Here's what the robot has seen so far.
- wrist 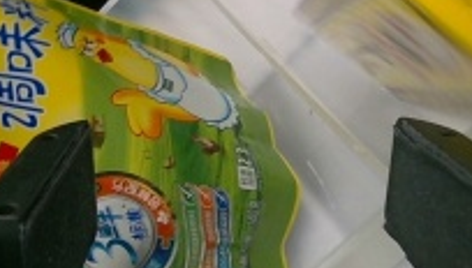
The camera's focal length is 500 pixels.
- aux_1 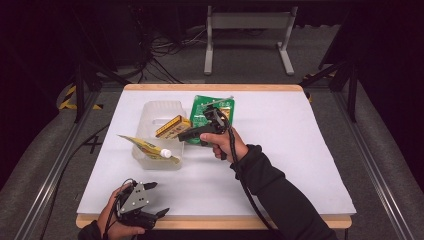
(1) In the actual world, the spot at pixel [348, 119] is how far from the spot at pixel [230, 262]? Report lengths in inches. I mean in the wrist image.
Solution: ~3.6 inches
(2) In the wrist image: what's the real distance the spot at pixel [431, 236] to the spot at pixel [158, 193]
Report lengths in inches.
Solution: ~3.9 inches
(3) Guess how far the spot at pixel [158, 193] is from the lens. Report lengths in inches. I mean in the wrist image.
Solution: ~6.7 inches
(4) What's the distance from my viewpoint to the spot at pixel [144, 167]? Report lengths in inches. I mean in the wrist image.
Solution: ~6.7 inches
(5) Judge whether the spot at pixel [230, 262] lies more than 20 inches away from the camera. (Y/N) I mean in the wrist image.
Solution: N
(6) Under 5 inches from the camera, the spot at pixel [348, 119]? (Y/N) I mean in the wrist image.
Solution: N
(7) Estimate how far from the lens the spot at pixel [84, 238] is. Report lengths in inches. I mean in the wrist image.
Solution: ~3.6 inches
